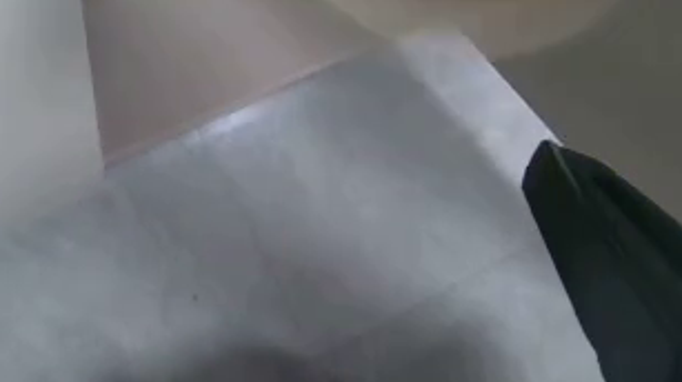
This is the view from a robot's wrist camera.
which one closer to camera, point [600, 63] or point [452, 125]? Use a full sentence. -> Comparing point [600, 63] and point [452, 125], the smaller distance from the camera belongs to point [600, 63].
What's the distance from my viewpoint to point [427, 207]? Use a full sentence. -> The estimated depth of point [427, 207] from the camera is 80.0 cm.
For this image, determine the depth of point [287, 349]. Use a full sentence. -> The camera is separated from point [287, 349] by 71.6 cm.
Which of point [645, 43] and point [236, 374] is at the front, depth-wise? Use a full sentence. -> Between point [236, 374] and point [645, 43], the nearer to the camera turns out to be point [645, 43].
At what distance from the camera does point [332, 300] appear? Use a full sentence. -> Point [332, 300] is at a depth of 74.2 cm.
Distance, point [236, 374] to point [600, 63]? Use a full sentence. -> The distance from point [236, 374] to point [600, 63] is 42.0 cm.
